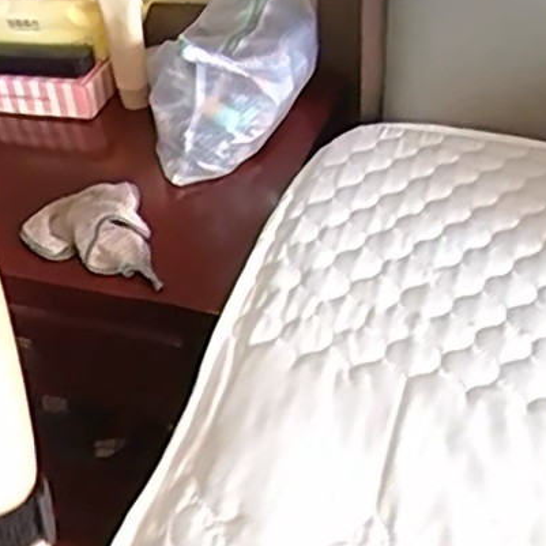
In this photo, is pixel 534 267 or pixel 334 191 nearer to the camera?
pixel 534 267

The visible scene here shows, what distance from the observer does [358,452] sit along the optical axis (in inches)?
22.89

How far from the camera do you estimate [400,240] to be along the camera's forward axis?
2.459 ft

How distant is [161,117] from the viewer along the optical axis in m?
0.857

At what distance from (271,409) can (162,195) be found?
453 millimetres

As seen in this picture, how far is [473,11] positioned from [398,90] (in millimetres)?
349

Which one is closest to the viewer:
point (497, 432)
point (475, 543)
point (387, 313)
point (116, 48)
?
point (475, 543)

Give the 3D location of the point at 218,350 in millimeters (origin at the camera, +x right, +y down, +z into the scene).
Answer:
(-44, 63, 663)

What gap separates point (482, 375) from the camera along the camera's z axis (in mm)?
627

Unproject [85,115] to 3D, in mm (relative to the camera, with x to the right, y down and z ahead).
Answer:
(-226, -190, 982)

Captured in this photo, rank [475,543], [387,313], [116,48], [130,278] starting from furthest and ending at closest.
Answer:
[116,48]
[130,278]
[387,313]
[475,543]

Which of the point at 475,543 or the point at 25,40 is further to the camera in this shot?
the point at 25,40

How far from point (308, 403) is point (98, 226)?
0.288 meters

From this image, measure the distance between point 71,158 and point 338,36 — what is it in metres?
0.365

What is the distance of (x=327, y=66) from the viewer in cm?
94.8

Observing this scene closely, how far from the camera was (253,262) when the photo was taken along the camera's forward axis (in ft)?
2.395

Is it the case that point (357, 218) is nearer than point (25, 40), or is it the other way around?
point (357, 218)

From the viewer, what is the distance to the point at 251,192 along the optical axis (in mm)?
917

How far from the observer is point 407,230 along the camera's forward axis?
0.759 metres

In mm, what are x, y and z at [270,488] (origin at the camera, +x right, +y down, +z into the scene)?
(-2, 146, 558)

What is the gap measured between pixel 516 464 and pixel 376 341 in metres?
0.152

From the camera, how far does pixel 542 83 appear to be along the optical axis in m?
1.103

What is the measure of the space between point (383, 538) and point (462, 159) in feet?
1.372
